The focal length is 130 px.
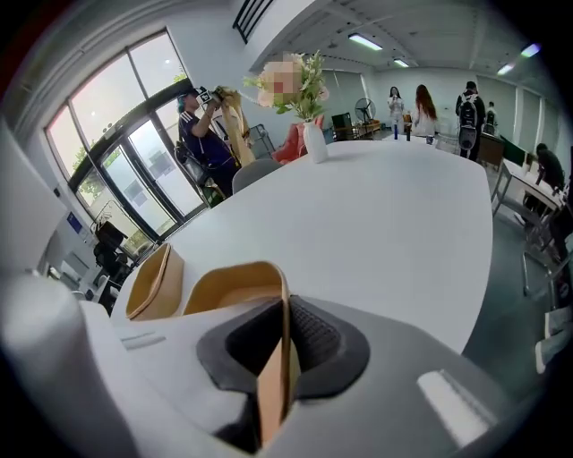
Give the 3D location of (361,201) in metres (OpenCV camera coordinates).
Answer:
(0.122, -0.044, 0.202)

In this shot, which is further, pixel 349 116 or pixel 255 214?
pixel 349 116

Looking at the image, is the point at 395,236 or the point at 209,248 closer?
the point at 395,236

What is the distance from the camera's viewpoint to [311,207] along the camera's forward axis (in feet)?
0.791

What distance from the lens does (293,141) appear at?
1804 mm

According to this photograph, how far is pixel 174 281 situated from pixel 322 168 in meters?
0.434

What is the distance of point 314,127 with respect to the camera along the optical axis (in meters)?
0.318

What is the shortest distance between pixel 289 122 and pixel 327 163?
326.4 cm

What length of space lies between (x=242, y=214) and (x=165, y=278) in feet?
0.701

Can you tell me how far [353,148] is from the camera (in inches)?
15.94

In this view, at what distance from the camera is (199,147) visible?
0.794 metres

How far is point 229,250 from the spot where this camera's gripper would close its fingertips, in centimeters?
16.5

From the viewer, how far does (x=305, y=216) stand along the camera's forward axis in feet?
0.742

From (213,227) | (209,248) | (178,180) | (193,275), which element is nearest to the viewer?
(193,275)

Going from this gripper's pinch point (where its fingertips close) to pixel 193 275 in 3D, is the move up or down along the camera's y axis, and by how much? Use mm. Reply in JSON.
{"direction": "down", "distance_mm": 38}

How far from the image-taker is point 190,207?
269.0 cm

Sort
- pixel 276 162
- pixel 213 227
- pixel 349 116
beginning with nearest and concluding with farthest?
1. pixel 213 227
2. pixel 276 162
3. pixel 349 116

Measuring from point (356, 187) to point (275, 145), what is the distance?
3148 mm

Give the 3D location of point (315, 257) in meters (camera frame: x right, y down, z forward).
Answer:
(0.036, 0.035, 0.162)

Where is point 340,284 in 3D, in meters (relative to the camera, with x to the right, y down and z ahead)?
(0.055, 0.057, 0.127)

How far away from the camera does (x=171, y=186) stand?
7.503ft

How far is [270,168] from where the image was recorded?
65.5 centimetres

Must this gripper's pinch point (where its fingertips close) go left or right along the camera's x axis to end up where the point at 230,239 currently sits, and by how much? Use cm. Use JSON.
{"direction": "left", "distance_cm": 10.7}

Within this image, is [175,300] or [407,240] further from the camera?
[175,300]

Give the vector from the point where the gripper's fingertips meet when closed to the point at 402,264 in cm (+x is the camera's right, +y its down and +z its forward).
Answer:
(12.6, -1.6, 0.5)

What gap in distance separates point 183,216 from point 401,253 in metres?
3.566

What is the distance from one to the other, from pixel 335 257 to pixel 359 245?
33 mm
